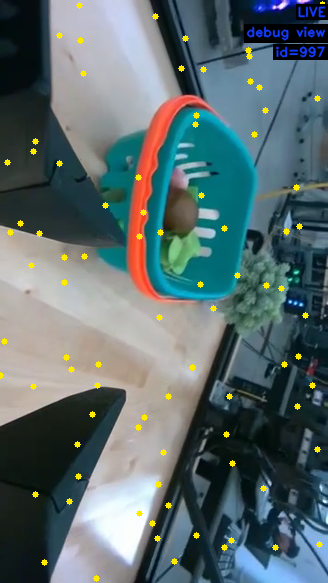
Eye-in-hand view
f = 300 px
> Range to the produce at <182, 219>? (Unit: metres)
0.347
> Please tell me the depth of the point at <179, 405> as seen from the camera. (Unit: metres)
0.582
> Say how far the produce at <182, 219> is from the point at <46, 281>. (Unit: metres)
0.172
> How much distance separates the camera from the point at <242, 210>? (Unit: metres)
0.398
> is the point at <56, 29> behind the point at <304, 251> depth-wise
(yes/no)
no
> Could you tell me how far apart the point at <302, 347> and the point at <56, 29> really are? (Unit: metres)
4.785
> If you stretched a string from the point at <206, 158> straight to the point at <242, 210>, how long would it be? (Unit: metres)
0.089
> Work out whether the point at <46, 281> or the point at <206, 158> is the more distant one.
point at <206, 158>
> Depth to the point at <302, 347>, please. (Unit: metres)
4.358
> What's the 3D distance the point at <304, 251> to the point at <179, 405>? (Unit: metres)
3.952
